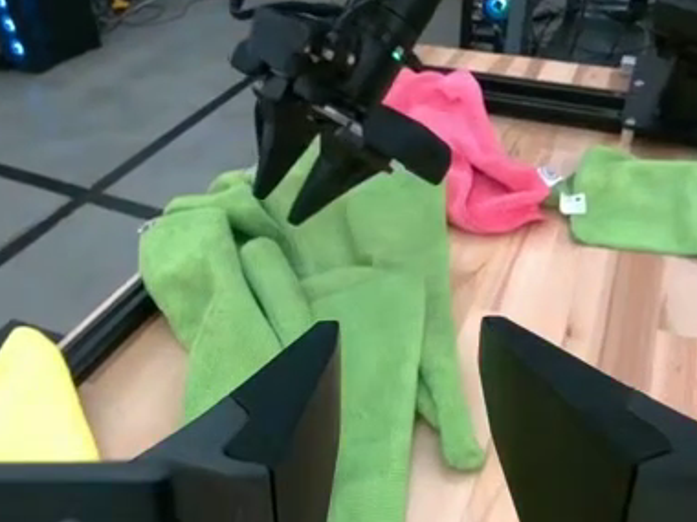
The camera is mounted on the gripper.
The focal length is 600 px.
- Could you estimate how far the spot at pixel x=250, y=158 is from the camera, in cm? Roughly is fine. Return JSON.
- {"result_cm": 237}
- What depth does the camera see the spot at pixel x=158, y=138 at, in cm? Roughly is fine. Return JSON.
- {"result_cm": 256}
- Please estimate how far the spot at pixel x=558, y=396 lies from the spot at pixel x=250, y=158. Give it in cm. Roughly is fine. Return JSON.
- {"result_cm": 238}
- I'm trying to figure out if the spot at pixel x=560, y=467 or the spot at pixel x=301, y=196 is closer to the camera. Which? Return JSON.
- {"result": "spot at pixel x=560, y=467"}
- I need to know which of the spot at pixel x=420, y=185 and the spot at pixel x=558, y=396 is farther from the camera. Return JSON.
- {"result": "spot at pixel x=420, y=185"}
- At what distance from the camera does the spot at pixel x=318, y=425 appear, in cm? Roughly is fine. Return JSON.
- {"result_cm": 8}
